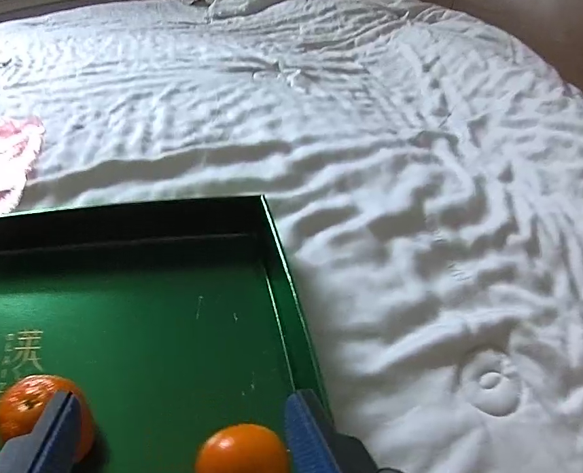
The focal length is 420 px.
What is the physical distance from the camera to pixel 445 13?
80.6cm

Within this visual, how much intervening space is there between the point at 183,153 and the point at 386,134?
21.4 centimetres

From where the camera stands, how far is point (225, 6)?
0.995 metres

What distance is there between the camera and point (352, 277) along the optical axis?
0.268 metres

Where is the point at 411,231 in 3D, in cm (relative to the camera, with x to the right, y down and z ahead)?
(9.1, -0.6, 30.8)

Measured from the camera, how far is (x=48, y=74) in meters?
0.536

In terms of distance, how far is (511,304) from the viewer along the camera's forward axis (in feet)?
0.877

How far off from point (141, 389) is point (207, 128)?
286 millimetres

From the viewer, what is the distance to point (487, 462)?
17.7 cm

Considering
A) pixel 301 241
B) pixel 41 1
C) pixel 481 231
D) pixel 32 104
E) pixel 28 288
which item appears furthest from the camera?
pixel 41 1

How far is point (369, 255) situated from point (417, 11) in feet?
2.614

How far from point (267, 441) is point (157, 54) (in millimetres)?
638

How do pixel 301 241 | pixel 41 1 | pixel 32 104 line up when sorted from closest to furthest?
pixel 301 241
pixel 32 104
pixel 41 1

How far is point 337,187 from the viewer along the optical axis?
13.34 inches

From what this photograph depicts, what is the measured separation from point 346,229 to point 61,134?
0.307m

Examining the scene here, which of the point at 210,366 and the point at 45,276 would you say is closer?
the point at 210,366

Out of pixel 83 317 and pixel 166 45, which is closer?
pixel 83 317

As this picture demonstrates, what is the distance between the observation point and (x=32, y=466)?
6.5 cm

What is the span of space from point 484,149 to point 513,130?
0.198 feet

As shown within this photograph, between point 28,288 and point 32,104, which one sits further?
point 32,104

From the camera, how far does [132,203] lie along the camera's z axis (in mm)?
259

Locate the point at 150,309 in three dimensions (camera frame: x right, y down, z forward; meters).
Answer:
(-0.082, 0.043, 0.232)

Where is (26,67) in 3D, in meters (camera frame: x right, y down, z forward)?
(-0.436, -0.317, 0.583)
